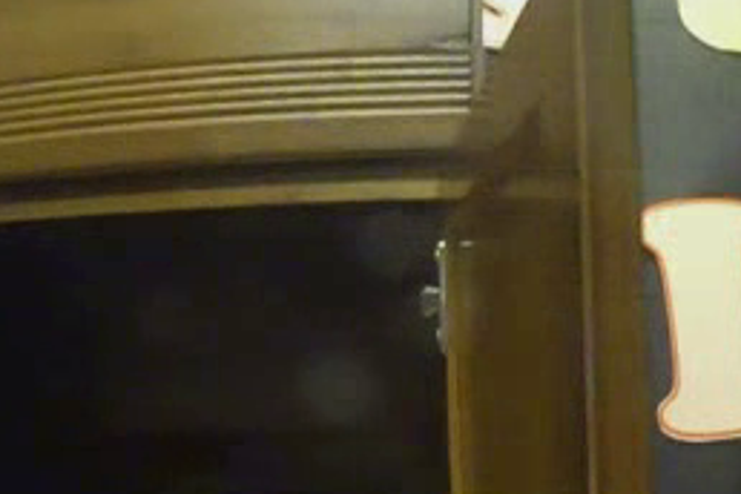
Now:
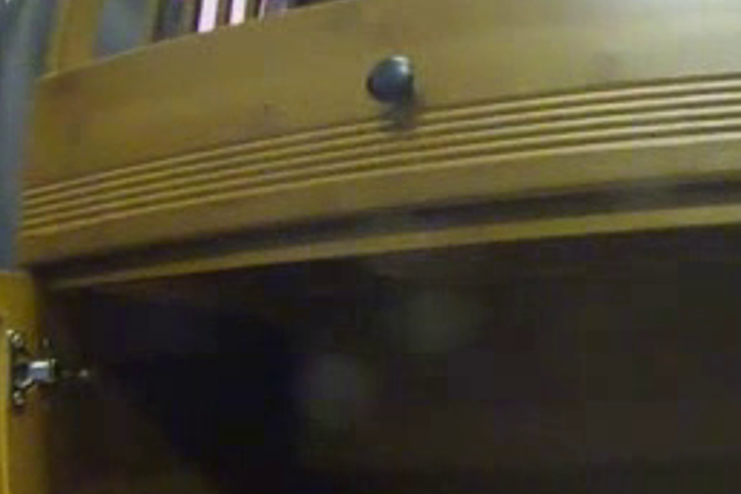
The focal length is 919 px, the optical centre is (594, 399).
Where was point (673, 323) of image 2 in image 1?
[239, 295]
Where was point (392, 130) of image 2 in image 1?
out of view
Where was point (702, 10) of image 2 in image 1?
out of view
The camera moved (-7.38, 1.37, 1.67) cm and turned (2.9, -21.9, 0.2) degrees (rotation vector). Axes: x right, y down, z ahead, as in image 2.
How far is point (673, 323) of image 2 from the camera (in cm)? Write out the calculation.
In image 1: (239, 295)
Lens distortion: too large to triangulate
Depth by eye: about 80.3 cm
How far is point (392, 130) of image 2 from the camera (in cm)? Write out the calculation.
In image 1: out of view, so can't triangulate
Depth by eye: about 46.5 cm
